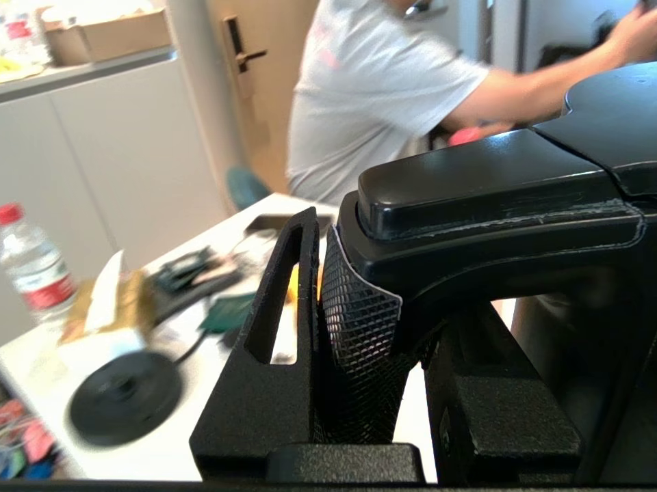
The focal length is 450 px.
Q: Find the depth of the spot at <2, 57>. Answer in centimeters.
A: The camera is 154.5 centimeters from the spot at <2, 57>.
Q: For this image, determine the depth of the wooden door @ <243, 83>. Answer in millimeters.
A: That's 2271 millimeters.
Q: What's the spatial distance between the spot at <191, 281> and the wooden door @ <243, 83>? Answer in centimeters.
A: roughly 179.1 centimeters
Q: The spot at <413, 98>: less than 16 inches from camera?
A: Nope
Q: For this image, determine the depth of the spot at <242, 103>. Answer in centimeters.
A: I'd estimate 227.9 centimeters.
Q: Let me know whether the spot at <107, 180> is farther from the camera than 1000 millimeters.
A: Yep
